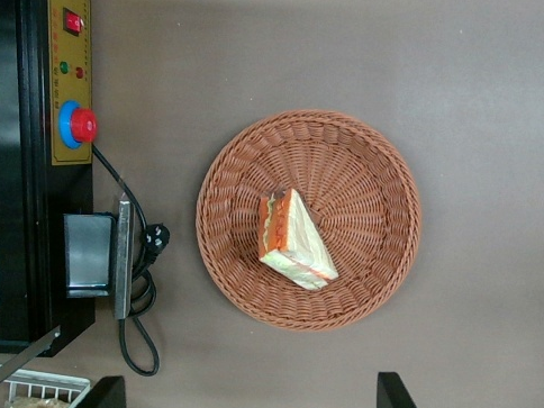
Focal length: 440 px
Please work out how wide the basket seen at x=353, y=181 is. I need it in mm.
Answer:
roughly 292 mm
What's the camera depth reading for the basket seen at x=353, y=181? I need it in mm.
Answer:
About 597 mm from the camera.
